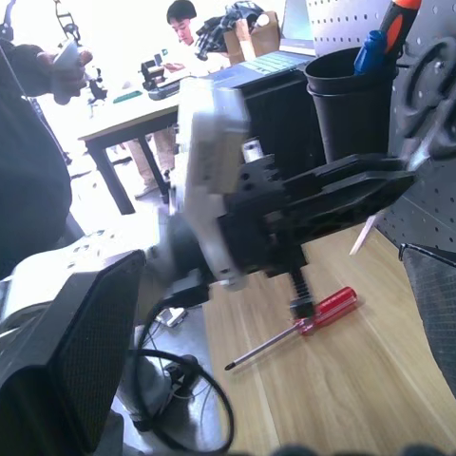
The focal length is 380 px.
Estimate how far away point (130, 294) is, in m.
0.097
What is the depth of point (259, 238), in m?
0.192
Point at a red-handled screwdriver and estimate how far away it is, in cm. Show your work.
Position in the image: (399, 26)
Opposite edges: (383, 20), (409, 32)
Apparent span = sqrt((409 - 383)^2 + (32 - 20)^2) = 29 px
Actual span: about 2.2 cm
Depth = focal length * actual span / apparent span = 380 * 2.2 / 29 = 28.8 cm
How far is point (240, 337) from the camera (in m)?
0.465
